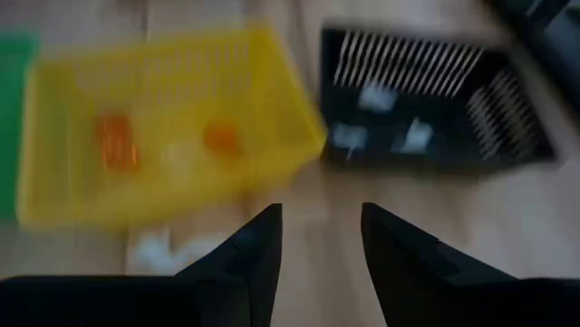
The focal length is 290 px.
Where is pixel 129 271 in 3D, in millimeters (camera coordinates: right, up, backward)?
(-98, -64, -177)

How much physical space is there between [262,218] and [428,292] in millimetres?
49

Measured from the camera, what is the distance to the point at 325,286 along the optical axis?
0.184 meters

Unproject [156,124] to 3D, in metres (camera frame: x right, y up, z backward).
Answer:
(-0.103, 0.030, -0.222)

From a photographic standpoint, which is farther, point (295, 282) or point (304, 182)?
point (304, 182)

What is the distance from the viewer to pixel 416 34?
0.750ft

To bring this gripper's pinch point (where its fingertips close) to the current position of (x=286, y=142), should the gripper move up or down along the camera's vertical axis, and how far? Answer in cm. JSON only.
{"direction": "up", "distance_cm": 3.4}

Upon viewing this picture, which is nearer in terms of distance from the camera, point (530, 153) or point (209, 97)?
point (530, 153)

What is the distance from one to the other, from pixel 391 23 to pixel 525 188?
8.02 inches

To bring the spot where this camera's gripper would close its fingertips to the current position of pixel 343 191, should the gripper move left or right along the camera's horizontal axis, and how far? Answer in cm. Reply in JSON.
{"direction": "right", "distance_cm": 2.8}

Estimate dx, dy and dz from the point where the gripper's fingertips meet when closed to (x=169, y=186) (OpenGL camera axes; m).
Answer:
(-0.073, 0.008, -0.039)

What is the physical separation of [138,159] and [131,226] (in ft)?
0.156

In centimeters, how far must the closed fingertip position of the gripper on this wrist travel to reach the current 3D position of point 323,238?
9.5

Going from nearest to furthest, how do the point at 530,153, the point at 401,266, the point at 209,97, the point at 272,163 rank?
1. the point at 401,266
2. the point at 272,163
3. the point at 530,153
4. the point at 209,97

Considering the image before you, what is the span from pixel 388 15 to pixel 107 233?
330 mm

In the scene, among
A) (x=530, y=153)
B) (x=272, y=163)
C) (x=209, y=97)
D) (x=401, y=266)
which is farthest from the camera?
(x=209, y=97)

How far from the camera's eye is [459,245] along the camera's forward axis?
0.205 metres

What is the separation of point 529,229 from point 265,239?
23.3cm

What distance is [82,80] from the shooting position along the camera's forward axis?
0.636ft

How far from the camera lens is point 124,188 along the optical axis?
0.649 feet

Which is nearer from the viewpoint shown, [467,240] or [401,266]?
[401,266]

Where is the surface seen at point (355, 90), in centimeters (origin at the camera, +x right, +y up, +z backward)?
(5.6, 6.5, -25.8)

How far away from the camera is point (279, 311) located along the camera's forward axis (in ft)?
0.573

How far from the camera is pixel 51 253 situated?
0.177m

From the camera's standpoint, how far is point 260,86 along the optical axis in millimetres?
230

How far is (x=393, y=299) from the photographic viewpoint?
7.9 cm

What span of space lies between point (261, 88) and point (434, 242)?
184mm
